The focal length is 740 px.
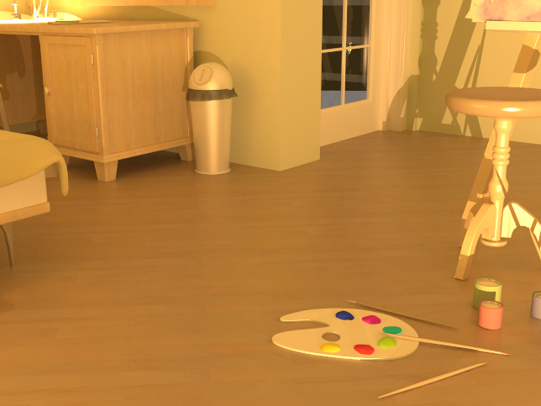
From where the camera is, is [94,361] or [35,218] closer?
[94,361]

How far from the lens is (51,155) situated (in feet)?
7.54

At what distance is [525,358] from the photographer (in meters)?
1.84

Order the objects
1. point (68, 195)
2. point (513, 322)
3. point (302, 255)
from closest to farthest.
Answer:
point (513, 322), point (302, 255), point (68, 195)

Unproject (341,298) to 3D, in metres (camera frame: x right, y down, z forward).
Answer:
(0.20, 0.28, 2.18)

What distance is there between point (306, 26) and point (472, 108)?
1647 millimetres

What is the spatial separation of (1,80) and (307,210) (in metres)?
2.38

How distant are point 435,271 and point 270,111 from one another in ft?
5.03

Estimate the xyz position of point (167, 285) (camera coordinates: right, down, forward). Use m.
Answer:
(-0.32, 0.25, 2.27)

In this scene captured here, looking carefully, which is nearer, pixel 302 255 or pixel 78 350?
pixel 78 350

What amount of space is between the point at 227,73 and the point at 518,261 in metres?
1.69

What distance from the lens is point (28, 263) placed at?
2.45 meters

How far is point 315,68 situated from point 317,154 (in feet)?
1.47

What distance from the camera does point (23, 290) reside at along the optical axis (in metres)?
2.22

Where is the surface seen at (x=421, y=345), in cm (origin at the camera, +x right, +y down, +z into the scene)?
(38, 36, 190)

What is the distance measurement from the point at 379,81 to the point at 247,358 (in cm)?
316

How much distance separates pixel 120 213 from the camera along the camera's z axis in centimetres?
302

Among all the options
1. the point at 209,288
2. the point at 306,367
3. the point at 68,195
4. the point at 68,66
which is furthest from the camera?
the point at 68,66

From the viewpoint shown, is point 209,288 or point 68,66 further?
point 68,66

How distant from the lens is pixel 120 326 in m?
1.99

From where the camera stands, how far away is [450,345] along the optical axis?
1885 millimetres

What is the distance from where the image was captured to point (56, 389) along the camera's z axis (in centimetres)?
167

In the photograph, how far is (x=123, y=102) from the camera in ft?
11.6
